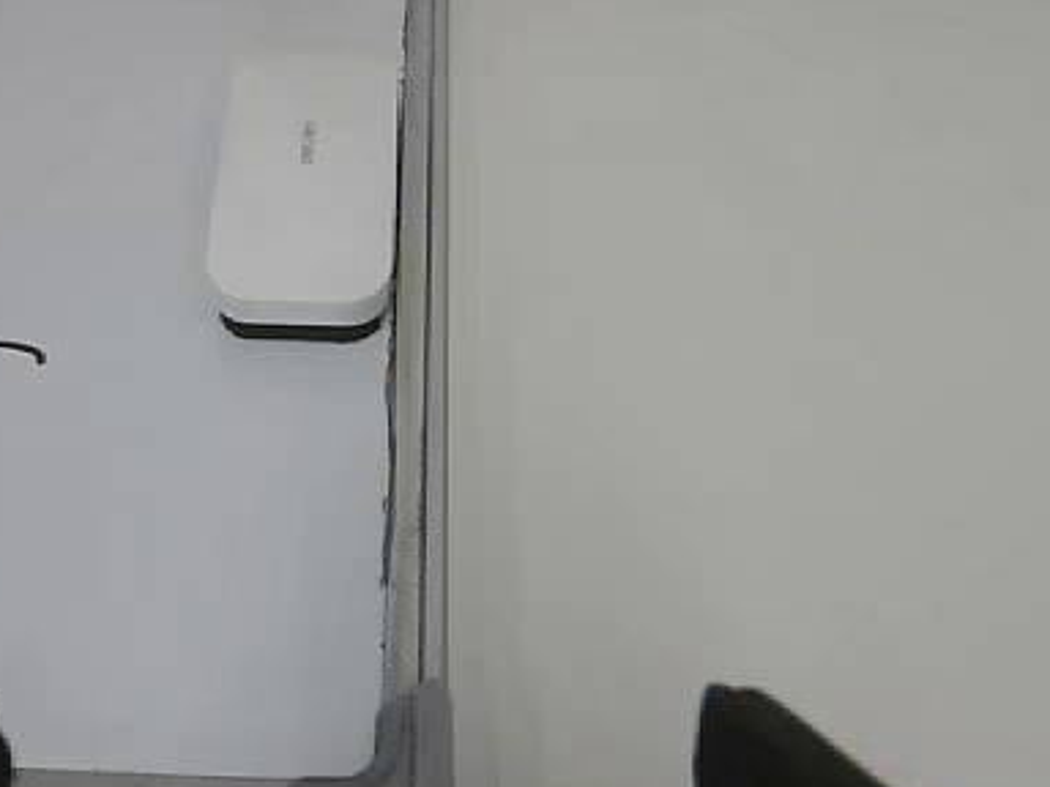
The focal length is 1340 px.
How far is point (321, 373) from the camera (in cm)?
44.2
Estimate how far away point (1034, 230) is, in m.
0.490
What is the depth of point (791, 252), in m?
0.484
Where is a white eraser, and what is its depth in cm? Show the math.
Pixel: (302, 241)
Edges: (218, 192), (396, 198)
Size in the image = √((396 − 218)² + (198 − 192)²) = 178 px
Real size ≈ 6.1 cm
Depth = focal length × real size / size in the image = 1340 × 6.1 / 178 = 45.9 cm
